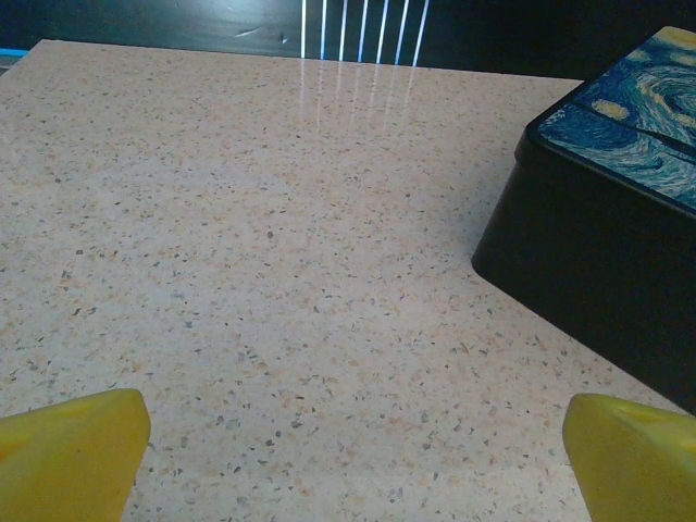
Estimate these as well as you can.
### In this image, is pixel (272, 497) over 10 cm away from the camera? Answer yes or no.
yes

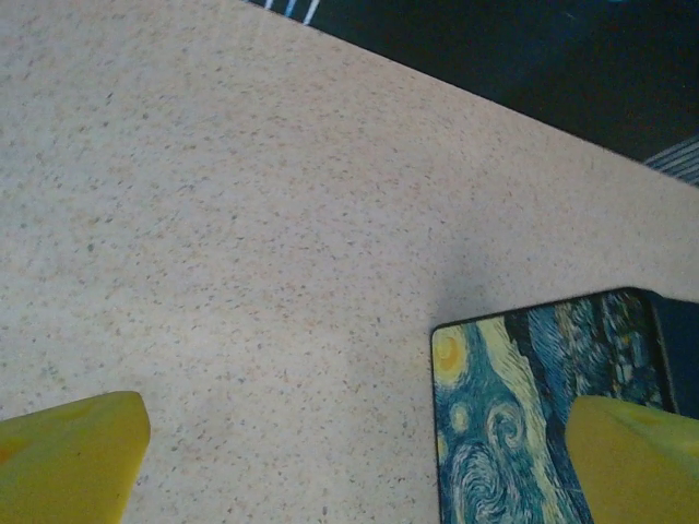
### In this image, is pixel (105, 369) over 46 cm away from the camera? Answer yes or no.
no

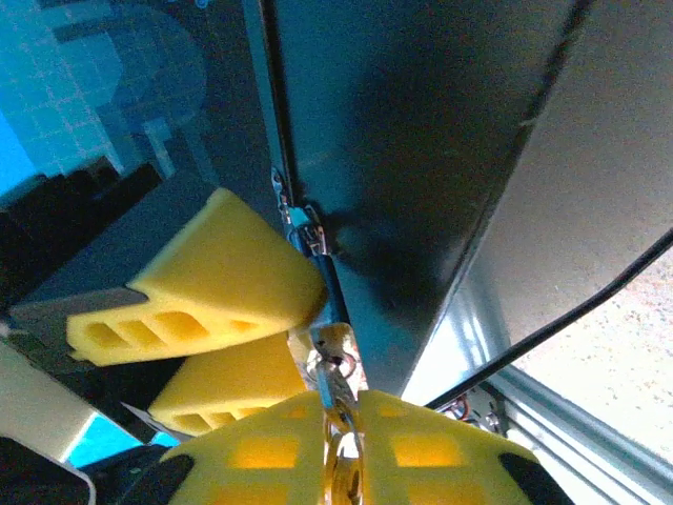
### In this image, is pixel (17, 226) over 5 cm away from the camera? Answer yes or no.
yes

